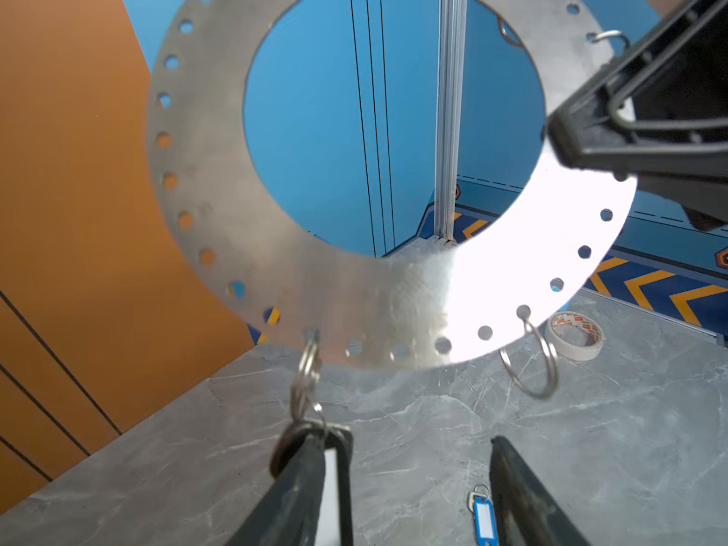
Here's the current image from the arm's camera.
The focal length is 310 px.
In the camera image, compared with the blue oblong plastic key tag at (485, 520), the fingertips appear higher.
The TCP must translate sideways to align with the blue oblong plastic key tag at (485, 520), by 8.9 cm to the right.
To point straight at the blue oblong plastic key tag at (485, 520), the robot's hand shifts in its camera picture down.
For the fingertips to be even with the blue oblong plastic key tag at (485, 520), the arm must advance 13.5 cm.
